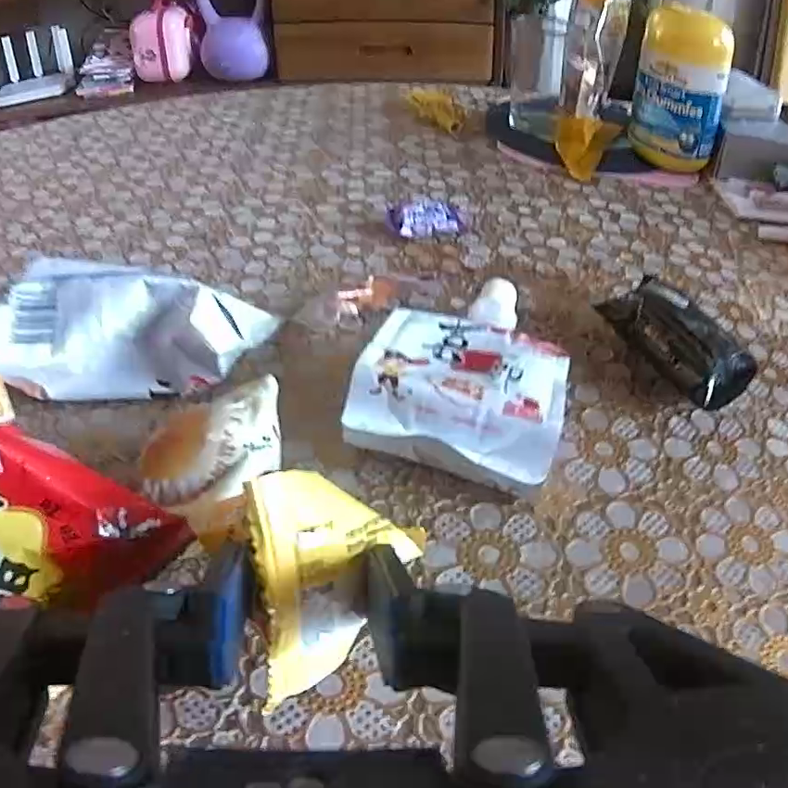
Depth to the white foil bag at (x=130, y=332), please. [centimeters] 26.8
Let's figure out how wide the white pouch at (x=463, y=397) is. [centimeters] 7.0
Between the purple candy at (x=426, y=221) and the black packet at (x=677, y=341), which is nearer the lens? black packet
Compare the depth of the small yellow packet at (x=315, y=545) and the wrapped bun at (x=213, y=443). Which is farther? wrapped bun
